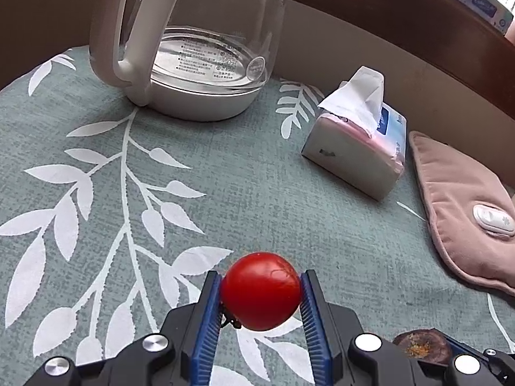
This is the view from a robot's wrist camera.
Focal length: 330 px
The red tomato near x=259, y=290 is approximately 27 millimeters in width.
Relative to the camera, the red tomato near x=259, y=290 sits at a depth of 108 millimeters.
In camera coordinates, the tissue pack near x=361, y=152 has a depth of 283 millimeters.
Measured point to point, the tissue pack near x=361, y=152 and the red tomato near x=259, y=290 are 209 millimeters apart.
